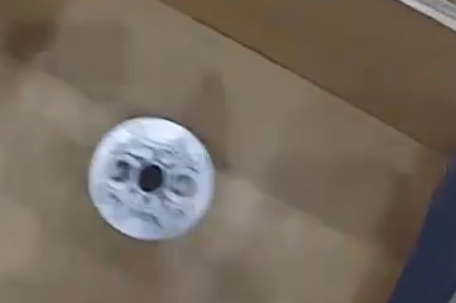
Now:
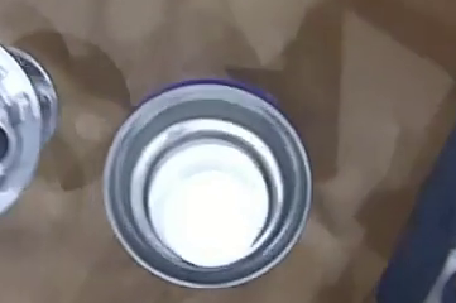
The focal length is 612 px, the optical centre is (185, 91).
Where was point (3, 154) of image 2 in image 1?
[189, 193]
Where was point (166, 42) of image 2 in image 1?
[249, 133]
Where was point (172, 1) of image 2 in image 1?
[251, 108]
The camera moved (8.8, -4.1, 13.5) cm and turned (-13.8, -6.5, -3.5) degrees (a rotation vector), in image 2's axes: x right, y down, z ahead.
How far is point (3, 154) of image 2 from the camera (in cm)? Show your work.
Same point in image 1: (189, 193)
Lens distortion: small
Corrected for the turn = (189, 193) rotated by (13.8, 6.5, 3.5) degrees = (257, 47)
Shift in x = 257 - 3 = 254 px
Pixels from centre = 257 - 185 = 72 px
Depth = (focal length * move right - pixels from centre * move ahead) / shift = (612 * 8.8 - 72 * 13.5) / 254 = (5385.6 - 972) / 254 = 4413.6 / 254 = 17.4 cm
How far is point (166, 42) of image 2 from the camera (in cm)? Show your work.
Same point in image 1: (249, 133)
Lens distortion: small
Corrected for the turn = (249, 133) rotated by (13.8, 6.5, 3.5) degrees = (324, -10)
Shift in x = 324 - 166 = 158 px
Pixels from centre = 324 - 185 = 139 px
Depth = (focal length * move right - pixels from centre * move ahead) / shift = (612 * 8.8 - 139 * 13.5) / 158 = (5385.6 - 1876.5) / 158 = 3509.1 / 158 = 22.2 cm
